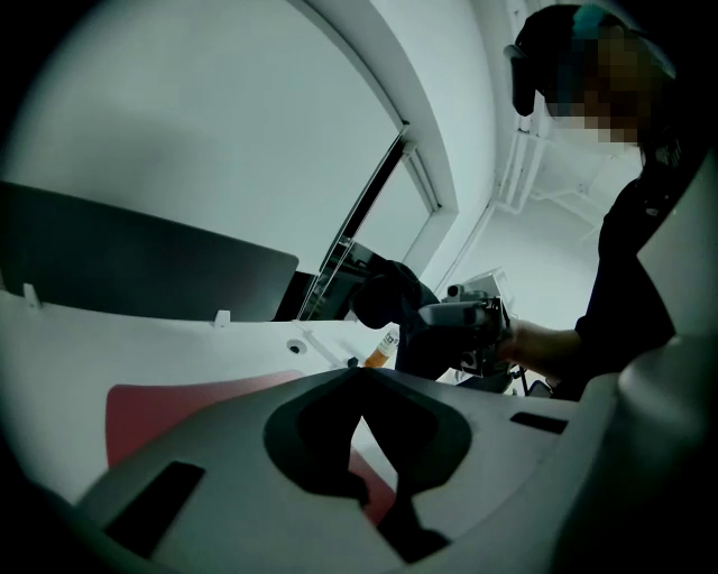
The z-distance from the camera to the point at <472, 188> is 47 in.
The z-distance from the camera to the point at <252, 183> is 16 in.
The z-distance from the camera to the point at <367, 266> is 51 in.
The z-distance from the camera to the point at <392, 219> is 40 in.
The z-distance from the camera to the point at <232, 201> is 15 in.
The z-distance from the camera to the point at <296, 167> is 18 in.
